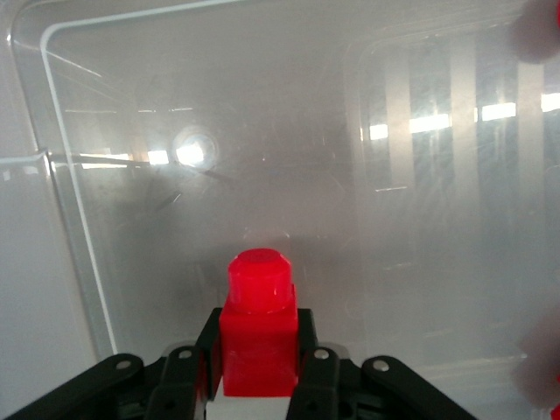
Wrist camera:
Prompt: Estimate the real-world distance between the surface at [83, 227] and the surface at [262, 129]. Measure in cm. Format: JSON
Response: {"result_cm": 10.4}

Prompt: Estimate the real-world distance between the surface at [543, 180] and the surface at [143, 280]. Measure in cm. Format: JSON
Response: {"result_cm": 20.5}

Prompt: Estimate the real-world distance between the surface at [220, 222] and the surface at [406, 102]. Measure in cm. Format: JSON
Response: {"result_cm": 10.6}

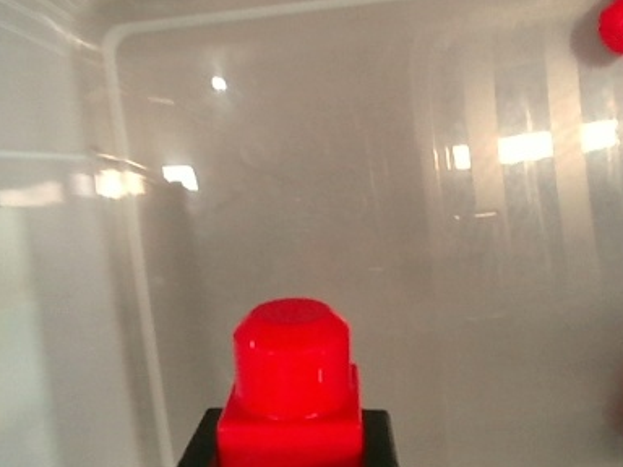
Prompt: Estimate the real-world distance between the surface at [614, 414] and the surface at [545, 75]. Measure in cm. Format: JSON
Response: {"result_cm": 17.0}

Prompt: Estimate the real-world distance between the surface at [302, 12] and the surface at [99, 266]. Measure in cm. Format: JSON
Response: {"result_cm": 15.6}

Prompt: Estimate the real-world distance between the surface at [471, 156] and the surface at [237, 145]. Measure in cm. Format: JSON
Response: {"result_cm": 11.2}

